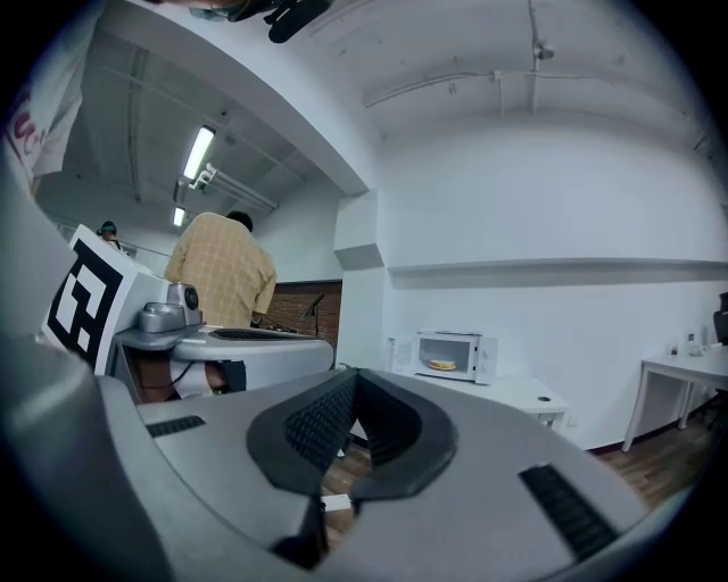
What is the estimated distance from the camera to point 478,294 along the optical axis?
1.10 metres

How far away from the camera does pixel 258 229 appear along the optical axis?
2915mm

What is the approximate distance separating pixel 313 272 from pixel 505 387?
6.200 feet

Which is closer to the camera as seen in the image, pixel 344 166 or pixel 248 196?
pixel 344 166

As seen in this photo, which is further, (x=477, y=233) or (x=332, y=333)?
(x=332, y=333)

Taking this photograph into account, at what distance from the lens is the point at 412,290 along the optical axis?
1372mm

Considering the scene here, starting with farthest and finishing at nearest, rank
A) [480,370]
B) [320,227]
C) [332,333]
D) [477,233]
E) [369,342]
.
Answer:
[320,227] > [332,333] > [369,342] > [477,233] > [480,370]

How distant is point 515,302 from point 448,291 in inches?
19.26

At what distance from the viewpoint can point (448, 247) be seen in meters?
1.12

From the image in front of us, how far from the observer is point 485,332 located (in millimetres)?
1036

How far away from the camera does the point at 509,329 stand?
0.95 meters

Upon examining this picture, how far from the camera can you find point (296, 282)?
199.3 centimetres

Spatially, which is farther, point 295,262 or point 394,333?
point 295,262

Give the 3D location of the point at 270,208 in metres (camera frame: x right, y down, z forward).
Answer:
(-1.731, -1.464, 2.765)

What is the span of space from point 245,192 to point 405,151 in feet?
9.02

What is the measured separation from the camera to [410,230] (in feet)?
4.26

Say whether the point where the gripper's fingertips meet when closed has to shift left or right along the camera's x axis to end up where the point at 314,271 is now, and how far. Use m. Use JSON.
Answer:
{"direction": "left", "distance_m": 0.543}

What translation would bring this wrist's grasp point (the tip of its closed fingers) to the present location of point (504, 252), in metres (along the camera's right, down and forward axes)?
(0.913, -0.282, 0.816)

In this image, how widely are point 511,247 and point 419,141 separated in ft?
4.55

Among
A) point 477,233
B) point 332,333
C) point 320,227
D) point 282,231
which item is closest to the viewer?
point 477,233

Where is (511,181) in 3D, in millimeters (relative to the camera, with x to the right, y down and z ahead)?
(1101, -803, 929)

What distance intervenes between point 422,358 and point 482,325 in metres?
0.49

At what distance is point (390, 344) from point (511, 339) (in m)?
0.94

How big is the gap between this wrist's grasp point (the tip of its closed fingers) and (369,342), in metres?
1.23

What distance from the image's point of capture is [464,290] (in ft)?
3.80

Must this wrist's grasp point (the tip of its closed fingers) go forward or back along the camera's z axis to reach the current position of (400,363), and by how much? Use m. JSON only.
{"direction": "forward", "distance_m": 0.681}

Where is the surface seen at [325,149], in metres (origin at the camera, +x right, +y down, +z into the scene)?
(-0.272, -0.981, 1.006)
